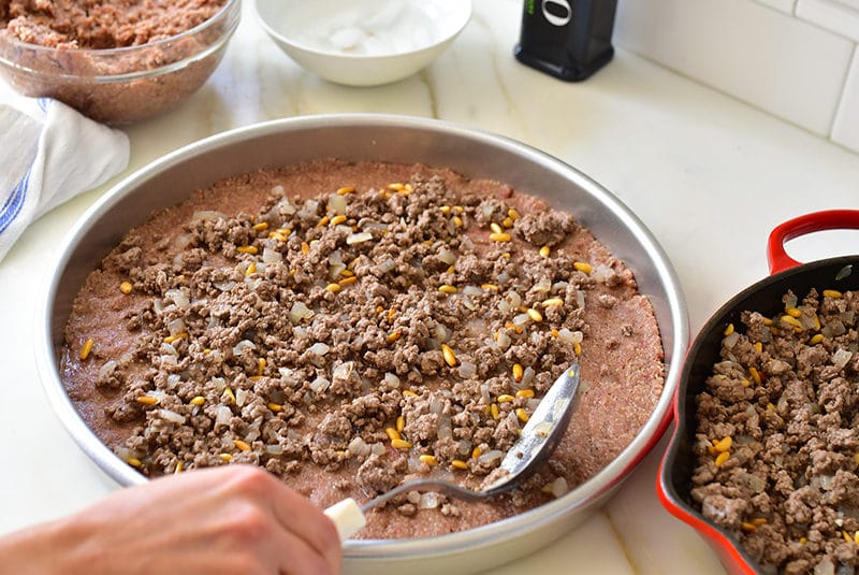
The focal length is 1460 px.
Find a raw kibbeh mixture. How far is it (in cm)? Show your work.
Location: (363, 340)
Edge pixels: (67, 327), (659, 348)
Size in the image = sqrt((659 - 67)**2 + (348 - 327)**2) = 592 px
Physical size ~ 34.4 cm
Depth = focal length * physical size / size in the image = 1460 * 34.4 / 592 = 84.8 cm
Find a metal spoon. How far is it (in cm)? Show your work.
Location: (507, 470)
Edge pixels: (341, 534), (571, 412)
Size in the image = sqrt((571 - 341)**2 + (534 - 412)**2) = 260 px
Physical size ~ 13.5 cm
Depth = focal length * physical size / size in the image = 1460 * 13.5 / 260 = 75.8 cm
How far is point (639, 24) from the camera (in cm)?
108.0
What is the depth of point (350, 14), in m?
1.088
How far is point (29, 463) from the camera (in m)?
0.788
